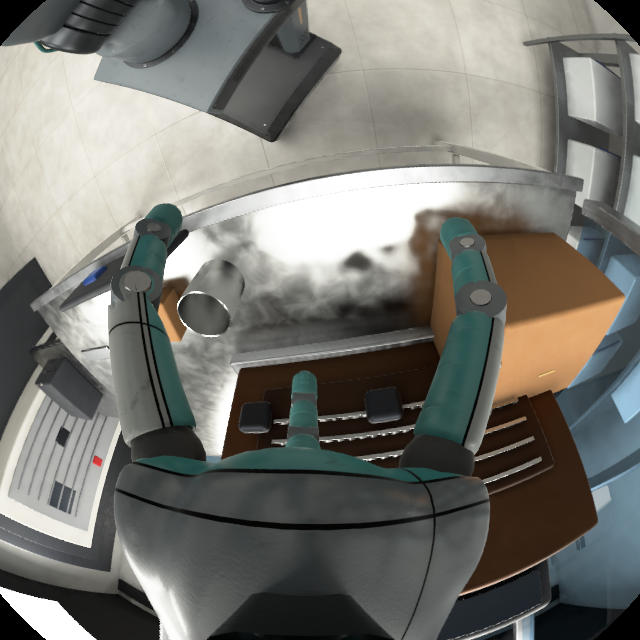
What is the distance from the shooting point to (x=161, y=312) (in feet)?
1.591

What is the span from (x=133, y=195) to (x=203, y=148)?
1.811ft

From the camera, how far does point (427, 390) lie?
473mm

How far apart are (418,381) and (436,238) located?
296 millimetres

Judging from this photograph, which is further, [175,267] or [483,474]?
[175,267]

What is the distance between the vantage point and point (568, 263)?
31.7cm

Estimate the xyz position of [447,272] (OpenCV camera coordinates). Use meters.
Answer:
(0.243, -0.090, 0.436)

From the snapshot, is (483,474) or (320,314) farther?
(320,314)

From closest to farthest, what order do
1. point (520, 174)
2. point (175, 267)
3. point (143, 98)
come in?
point (520, 174), point (175, 267), point (143, 98)

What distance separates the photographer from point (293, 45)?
48.4cm

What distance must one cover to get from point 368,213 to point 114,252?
563 mm

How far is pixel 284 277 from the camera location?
20.40 inches

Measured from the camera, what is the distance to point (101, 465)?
131.9 centimetres

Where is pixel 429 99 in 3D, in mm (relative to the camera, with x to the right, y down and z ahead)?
(537, -1082, 829)

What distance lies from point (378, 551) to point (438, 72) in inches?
60.22

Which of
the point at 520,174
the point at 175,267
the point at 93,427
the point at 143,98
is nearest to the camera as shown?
the point at 520,174

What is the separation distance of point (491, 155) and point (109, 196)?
1987 millimetres

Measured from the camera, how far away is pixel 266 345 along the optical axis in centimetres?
65.7

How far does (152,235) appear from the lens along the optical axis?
0.259 feet

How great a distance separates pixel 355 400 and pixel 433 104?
1368 mm

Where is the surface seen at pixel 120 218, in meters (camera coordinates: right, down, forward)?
(-1.287, -0.655, 1.191)

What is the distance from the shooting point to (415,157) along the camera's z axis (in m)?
1.053

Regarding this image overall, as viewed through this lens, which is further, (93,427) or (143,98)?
(93,427)
